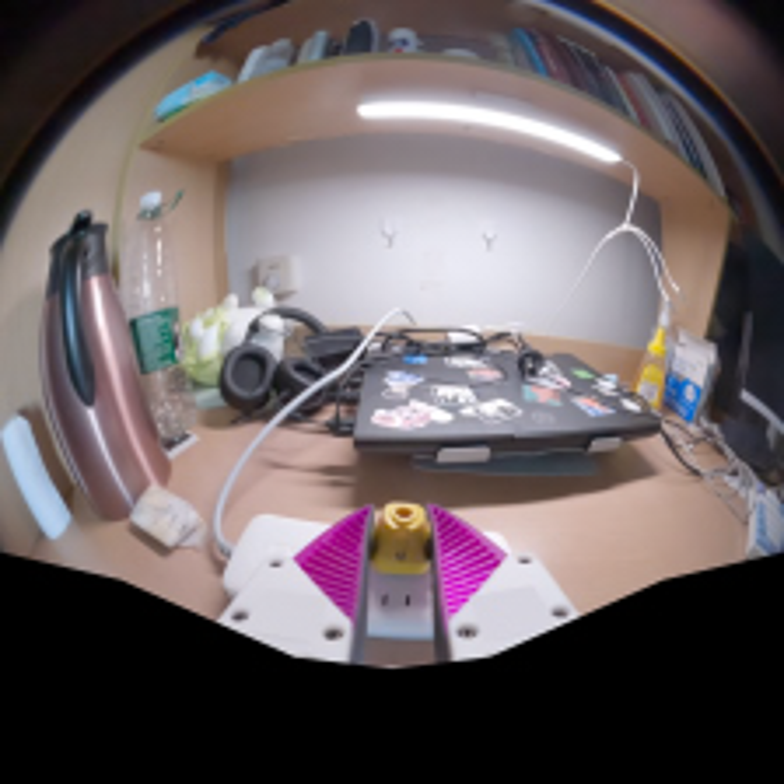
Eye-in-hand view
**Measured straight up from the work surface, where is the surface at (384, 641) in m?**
0.000

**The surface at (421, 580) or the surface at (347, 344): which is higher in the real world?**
surface at (347, 344)

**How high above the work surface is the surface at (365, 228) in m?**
0.264

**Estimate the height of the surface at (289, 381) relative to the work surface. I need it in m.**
0.054

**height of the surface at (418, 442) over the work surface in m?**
0.056

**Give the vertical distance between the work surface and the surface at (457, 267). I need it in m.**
0.180

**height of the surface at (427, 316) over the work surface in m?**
0.065

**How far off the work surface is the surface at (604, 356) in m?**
0.051

